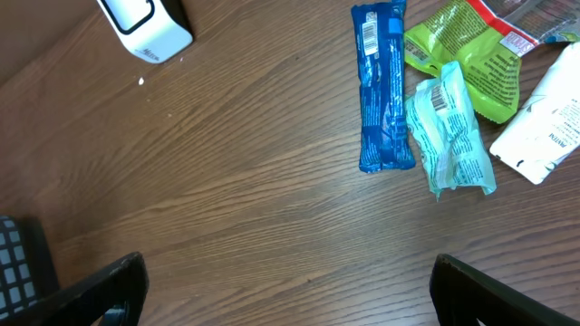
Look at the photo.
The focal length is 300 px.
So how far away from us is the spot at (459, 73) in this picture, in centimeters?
The camera is 26.6 centimeters from the spot at (459, 73).
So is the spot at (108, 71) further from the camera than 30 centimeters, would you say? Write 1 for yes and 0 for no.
1
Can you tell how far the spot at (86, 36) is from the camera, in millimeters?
Its depth is about 538 millimeters.
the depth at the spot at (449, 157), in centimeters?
It's roughly 28.9 centimeters from the lens.
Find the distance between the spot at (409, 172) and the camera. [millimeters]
It's roughly 342 millimeters from the lens.
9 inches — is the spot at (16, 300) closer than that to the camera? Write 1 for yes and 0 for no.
0
